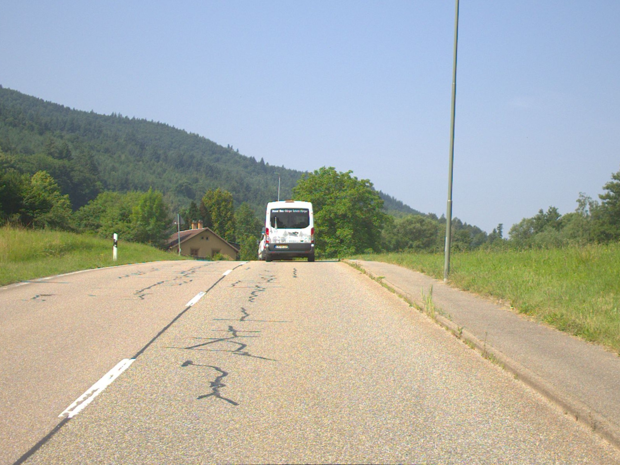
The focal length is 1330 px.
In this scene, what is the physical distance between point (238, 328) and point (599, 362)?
5.70m

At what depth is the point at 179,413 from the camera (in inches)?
397

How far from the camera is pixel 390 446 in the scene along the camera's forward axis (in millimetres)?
8838

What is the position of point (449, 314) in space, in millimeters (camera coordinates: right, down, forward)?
(2048, 1195, 19541)

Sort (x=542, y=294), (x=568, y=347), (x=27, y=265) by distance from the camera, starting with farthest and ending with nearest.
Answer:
(x=27, y=265), (x=542, y=294), (x=568, y=347)

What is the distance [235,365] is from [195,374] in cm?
91

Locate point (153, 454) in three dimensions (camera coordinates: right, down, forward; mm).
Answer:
(-999, 1411, 8499)

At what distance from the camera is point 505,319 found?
18.8 m

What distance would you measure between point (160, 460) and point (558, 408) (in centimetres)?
379

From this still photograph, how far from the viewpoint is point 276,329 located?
1753 centimetres

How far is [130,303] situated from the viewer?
2193 cm

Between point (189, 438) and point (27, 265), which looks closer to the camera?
point (189, 438)

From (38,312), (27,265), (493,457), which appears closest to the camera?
(493,457)

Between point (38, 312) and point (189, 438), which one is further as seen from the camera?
point (38, 312)

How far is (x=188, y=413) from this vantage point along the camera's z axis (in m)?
10.1

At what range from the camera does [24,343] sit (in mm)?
15249

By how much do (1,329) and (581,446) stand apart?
990 cm

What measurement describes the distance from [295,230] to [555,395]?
4199cm

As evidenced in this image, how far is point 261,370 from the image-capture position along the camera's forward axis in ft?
42.5

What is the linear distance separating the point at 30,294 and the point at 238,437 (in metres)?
15.3

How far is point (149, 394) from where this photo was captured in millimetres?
11152

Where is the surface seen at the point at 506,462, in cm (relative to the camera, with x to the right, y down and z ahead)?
(122, 142, 822)
